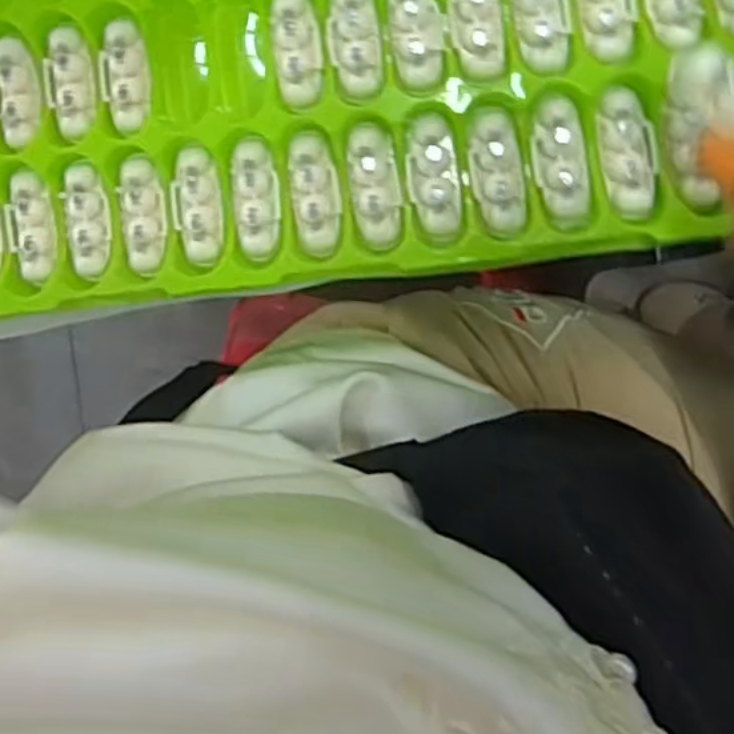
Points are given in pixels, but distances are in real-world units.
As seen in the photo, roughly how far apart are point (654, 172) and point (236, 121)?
208 mm

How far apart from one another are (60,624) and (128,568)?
0.060 feet

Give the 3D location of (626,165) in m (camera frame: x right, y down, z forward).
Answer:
(0.125, -0.102, 0.405)

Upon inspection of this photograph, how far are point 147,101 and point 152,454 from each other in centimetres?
19.4

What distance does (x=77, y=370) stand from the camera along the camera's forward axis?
117.2 centimetres

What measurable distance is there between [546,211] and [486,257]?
0.038 m

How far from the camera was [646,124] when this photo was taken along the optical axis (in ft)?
1.311

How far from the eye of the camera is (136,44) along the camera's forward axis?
15.97 inches

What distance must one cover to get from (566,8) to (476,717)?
1.031 feet

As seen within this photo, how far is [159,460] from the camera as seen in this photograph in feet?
1.086

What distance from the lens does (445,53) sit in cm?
39.8

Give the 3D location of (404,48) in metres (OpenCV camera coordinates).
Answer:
(0.019, -0.163, 0.399)

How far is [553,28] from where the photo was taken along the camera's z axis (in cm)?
39.1

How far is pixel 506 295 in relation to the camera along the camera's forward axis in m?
0.509

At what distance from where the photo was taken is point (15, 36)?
405mm

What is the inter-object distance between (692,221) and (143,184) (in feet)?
0.896

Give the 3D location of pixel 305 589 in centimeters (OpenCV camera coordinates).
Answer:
(-1.6, 5.1, 22.0)

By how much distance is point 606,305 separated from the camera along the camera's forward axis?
880 millimetres
